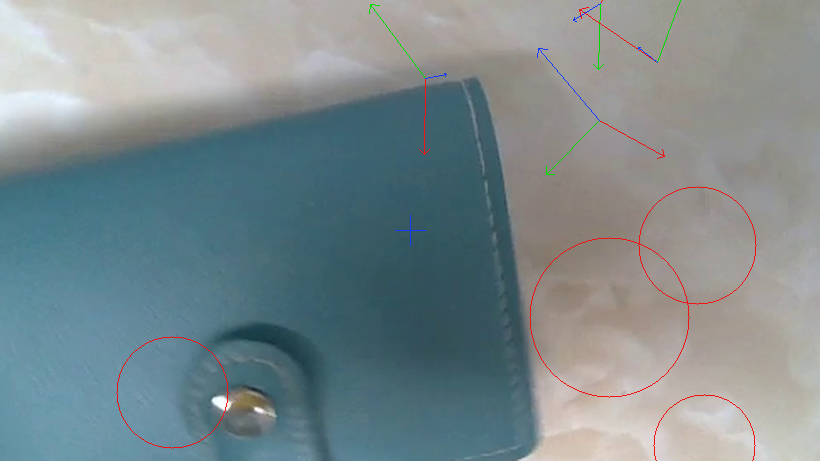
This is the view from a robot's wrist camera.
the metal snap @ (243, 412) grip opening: 1.1 cm.
